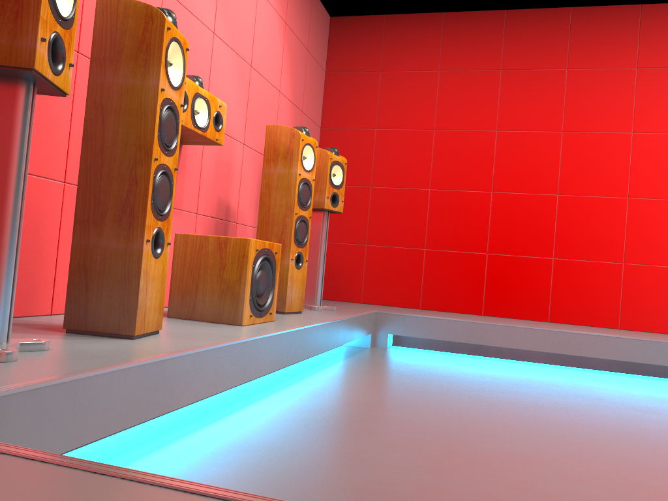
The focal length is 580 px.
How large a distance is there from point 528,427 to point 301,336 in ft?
3.22

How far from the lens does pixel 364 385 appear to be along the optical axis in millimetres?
2619

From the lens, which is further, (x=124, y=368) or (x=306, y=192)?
(x=306, y=192)

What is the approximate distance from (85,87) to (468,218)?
127 inches

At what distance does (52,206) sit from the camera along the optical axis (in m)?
2.13

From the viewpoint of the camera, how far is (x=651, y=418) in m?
2.44

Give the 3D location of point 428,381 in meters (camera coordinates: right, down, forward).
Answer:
(0.47, 0.65, 2.88)

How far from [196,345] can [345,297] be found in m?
3.27

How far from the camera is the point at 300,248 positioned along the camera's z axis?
3.22 meters

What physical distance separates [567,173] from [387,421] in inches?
127

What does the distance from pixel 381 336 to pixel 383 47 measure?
254 centimetres

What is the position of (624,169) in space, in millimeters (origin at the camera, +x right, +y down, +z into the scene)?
(2217, -620, 4413)

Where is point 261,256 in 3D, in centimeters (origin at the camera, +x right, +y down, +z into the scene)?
(-31, 3, 248)

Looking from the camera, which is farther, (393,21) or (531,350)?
(393,21)

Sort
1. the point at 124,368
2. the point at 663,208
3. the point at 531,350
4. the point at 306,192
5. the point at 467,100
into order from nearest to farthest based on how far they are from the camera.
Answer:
1. the point at 124,368
2. the point at 306,192
3. the point at 531,350
4. the point at 663,208
5. the point at 467,100

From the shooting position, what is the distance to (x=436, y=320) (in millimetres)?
3946

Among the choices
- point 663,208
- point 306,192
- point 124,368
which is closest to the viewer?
point 124,368

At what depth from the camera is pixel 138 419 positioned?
139 centimetres

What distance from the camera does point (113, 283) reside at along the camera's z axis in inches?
68.5

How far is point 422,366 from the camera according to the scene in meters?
3.35

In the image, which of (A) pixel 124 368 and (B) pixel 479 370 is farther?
(B) pixel 479 370

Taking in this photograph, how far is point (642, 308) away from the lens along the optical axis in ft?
14.2

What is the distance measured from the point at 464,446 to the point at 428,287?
301 cm
